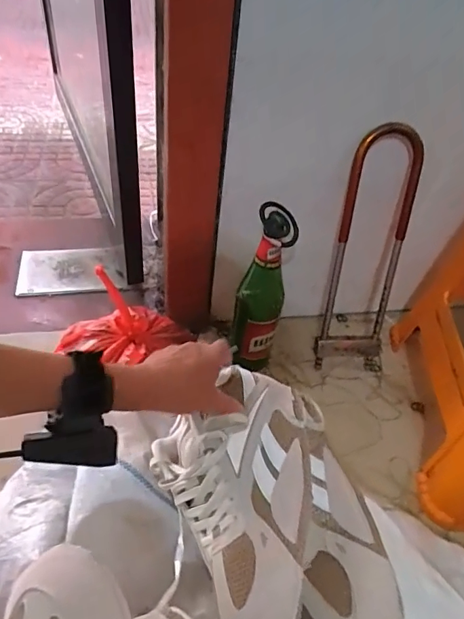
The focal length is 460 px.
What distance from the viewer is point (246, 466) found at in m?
0.419

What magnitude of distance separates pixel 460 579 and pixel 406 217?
0.487m

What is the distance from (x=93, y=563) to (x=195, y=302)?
21.92 inches

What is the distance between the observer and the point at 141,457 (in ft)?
1.591

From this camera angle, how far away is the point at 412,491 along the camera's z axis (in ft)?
2.165

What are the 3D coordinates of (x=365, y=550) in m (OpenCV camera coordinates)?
(0.114, 0.205, 0.395)

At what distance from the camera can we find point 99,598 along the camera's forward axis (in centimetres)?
33.6

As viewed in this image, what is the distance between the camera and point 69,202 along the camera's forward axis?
1.057 m

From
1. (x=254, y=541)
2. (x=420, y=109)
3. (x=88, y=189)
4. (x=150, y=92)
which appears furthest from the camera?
(x=150, y=92)

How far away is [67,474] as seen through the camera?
0.485 meters

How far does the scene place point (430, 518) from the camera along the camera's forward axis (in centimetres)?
63.9

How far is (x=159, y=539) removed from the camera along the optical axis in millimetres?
465

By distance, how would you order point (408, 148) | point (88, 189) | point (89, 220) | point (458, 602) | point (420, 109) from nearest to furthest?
point (458, 602) → point (408, 148) → point (420, 109) → point (89, 220) → point (88, 189)

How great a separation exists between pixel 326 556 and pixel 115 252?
664 millimetres

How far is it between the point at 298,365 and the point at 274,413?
13.53 inches

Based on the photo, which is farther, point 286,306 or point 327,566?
point 286,306

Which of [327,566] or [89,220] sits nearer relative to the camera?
[327,566]

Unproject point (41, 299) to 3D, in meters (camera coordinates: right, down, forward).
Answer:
(-0.350, -0.018, 0.852)

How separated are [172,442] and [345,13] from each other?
499 millimetres

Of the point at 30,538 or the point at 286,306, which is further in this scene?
the point at 286,306

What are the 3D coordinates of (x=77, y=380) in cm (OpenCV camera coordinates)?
(-10.8, 4.9, 32.4)

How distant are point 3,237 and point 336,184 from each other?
633 mm

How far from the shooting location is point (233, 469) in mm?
418
